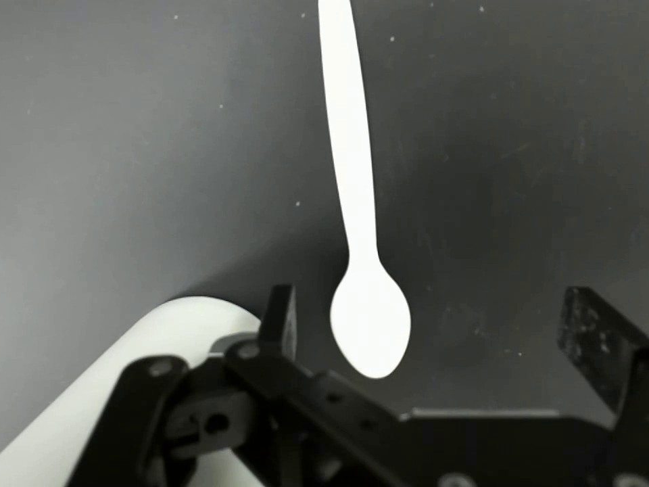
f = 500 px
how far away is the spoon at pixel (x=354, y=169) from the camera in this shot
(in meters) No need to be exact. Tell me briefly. Roughly 0.18 m from the viewpoint.
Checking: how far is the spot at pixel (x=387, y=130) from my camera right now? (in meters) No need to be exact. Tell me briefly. The depth is 0.17 m.
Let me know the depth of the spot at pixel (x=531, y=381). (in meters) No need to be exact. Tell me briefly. Roughly 0.21 m from the viewpoint.
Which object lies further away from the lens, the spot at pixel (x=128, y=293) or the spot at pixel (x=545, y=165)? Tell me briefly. Looks like the spot at pixel (x=128, y=293).
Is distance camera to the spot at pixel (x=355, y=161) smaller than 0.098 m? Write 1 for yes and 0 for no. 0
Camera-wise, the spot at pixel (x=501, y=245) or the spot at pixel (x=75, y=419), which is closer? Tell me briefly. The closer one is the spot at pixel (x=75, y=419).
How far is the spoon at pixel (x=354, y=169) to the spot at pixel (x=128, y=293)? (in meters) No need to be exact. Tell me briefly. Straight line: 0.11 m.
